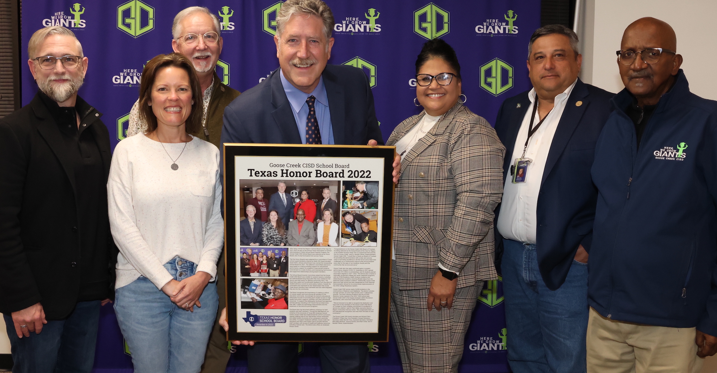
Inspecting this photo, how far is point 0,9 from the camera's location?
12.5ft

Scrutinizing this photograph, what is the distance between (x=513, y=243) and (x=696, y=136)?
102cm

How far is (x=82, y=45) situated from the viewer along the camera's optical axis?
3645 millimetres

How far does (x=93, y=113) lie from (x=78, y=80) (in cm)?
18

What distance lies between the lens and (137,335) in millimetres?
2073

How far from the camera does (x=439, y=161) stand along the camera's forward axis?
7.70 ft

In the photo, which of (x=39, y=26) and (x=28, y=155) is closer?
(x=28, y=155)

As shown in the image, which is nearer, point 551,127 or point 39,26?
point 551,127

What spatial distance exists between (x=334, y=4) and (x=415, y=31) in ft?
2.25

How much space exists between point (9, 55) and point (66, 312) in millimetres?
2721

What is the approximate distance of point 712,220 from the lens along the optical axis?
6.58 feet

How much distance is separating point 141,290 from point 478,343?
2.79 metres

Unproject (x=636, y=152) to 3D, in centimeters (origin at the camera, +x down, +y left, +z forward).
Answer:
(-16, -129, 211)

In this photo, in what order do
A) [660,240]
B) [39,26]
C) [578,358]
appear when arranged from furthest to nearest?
[39,26] > [578,358] > [660,240]

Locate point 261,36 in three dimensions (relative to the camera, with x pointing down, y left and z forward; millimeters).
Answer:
(-1209, 782, 3700)

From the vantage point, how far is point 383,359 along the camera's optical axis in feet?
12.7

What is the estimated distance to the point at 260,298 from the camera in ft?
6.39

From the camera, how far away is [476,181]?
2251 millimetres

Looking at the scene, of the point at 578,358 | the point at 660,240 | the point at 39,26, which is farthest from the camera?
the point at 39,26

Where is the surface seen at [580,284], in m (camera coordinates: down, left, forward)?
(0.51, -1.16, 2.38)

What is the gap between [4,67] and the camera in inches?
151

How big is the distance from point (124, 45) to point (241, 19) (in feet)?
3.14
